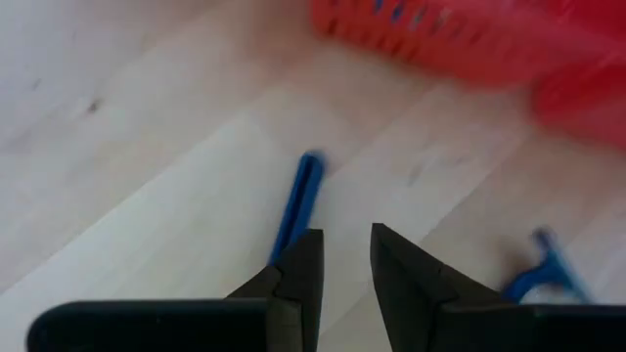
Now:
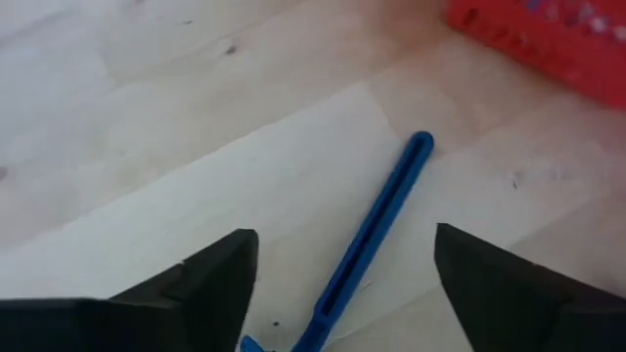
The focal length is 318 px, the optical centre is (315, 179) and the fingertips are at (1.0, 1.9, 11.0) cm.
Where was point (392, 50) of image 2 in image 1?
[269, 70]
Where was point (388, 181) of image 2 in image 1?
[288, 205]
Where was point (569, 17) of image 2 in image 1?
[418, 9]
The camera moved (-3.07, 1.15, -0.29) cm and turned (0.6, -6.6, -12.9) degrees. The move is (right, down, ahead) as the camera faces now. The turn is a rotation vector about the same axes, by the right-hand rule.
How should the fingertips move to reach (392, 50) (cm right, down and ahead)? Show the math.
In image 1: (269, 70)
Lens distortion: small
Without the rotation = (269, 70) rotated by (-0.6, 6.6, 12.9) degrees = (331, 71)
Shift in x = 331 - 392 = -61 px
Pixels from centre = 331 - 315 = 16 px
Depth = (focal length · move right - pixels from centre · move ahead) / shift = (318 · (-3.07) - 16 · (-0.29)) / (-61) = (-976.26 - (-4.64)) / (-61) = -971.62 / (-61) = 15.9 cm
Right of the camera = (x - centre x) · depth / focal length = (392 - 315) · 15.9 / 318 = 3.8 cm
Down from the camera = (y - centre y) · depth / focal length = (50 - 179) · 15.9 / 318 = -6.4 cm
From the fingertips = (right, down, depth) - fingertips = (3.8, -6.4, 15.9) - (1.0, 1.9, 11.0) = (2.8, -8.3, 4.9) cm
Between the fingers? no
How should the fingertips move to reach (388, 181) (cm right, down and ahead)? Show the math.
In image 1: (288, 205)
Lens distortion: small
Without the rotation = (288, 205) rotated by (-0.6, 6.6, 12.9) degrees = (319, 206)
Shift in x = 319 - 388 = -69 px
Pixels from centre = 319 - 315 = 4 px
Depth = (focal length · move right - pixels from centre · move ahead) / shift = (318 · (-3.07) - 4 · (-0.29)) / (-69) = (-976.26 - (-1.16)) / (-69) = -975.1 / (-69) = 14.1 cm
Right of the camera = (x - centre x) · depth / focal length = (388 - 315) · 14.1 / 318 = 3.2 cm
Down from the camera = (y - centre y) · depth / focal length = (181 - 179) · 14.1 / 318 = 0.1 cm
From the fingertips = (right, down, depth) - fingertips = (3.2, 0.1, 14.1) - (1.0, 1.9, 11.0) = (2.2, -1.8, 3.1) cm
Between the fingers? no
